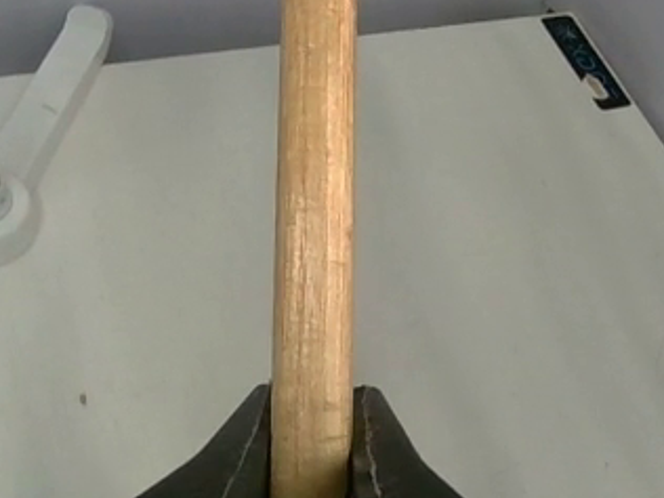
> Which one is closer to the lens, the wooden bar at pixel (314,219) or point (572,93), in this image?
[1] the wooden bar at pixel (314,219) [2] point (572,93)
[1] the wooden bar at pixel (314,219)
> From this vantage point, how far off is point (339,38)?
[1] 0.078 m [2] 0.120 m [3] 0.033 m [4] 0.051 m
[2] 0.120 m
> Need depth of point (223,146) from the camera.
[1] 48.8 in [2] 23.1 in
[2] 23.1 in
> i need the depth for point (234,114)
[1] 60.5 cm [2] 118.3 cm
[1] 60.5 cm
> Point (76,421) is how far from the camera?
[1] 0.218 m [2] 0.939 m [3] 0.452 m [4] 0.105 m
[3] 0.452 m
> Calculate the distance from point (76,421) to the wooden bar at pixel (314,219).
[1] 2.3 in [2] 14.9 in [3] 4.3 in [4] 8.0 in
[2] 14.9 in
